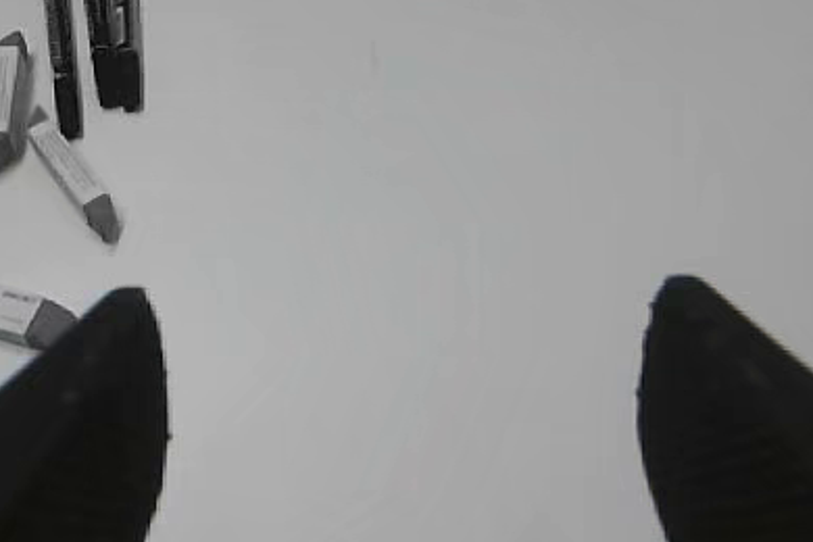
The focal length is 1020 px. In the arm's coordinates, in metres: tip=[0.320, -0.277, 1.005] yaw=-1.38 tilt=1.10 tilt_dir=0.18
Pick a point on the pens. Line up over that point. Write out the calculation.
Pens: at (94, 1)
Spot straight below the gripper: below the picture
Offset right in the picture ≈ -0.127 m
Offset up in the picture ≈ 0.272 m
Picture right, in the arm's axes = (cos(yaw), sin(yaw)) = (cos(-1.38), sin(-1.38)) = (0.190, -0.982)
Picture up, in the arm's axes = (-sin(yaw), cos(yaw)) = (0.982, 0.190)
Move = offset right × picture right + offset up × picture up = -0.127 × (0.190, -0.982) + 0.272 × (0.982, 0.190) = (0.243, 0.176) m
Goal = tip + move = (0.320, -0.277) + (0.243, 0.176) = (0.563, -0.101) m
Distance to move = √(0.243² + 0.176²) = 0.300 m
Lined up to begin with (within 0.02 m)? 0.300 ≥ 0.02, so no
